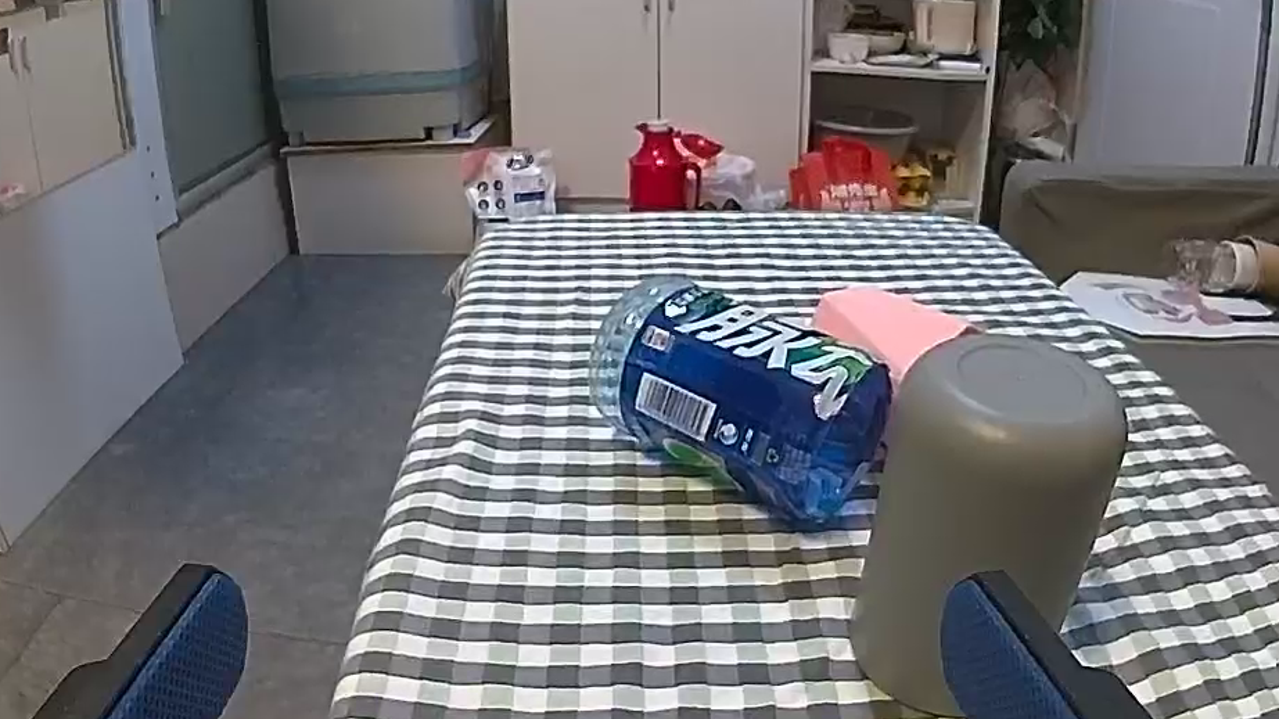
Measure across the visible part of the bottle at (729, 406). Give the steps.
Physical size: about 6.7 cm
Opposite edges: (698, 471), (775, 316)
Size in pixels = sqrt((775 - 698)^2 + (471 - 316)^2) = 173 px
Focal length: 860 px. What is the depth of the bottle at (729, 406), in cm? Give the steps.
Distance = focal length * physical size / size in pixels = 860 * 6.7 / 173 = 33.3 cm
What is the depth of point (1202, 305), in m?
0.94
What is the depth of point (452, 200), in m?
2.00
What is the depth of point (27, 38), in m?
1.03
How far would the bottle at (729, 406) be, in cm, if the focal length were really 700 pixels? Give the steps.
Distance = focal length * physical size / size in pixels = 700 * 6.7 / 173 = 27.1 cm
